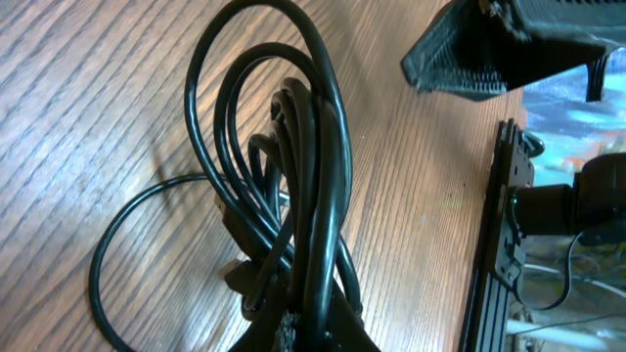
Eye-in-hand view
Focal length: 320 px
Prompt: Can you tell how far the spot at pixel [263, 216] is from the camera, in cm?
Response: 14.8 centimetres.

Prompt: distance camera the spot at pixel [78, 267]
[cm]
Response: 16.7 centimetres.

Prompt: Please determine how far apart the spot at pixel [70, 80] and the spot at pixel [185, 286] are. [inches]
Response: Approximately 5.4 inches.

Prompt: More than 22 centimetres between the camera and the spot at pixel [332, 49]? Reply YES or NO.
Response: YES

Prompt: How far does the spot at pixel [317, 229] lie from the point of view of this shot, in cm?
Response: It's roughly 7.4 centimetres from the lens.

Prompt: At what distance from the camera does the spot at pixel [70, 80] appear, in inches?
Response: Estimated at 7.0 inches.

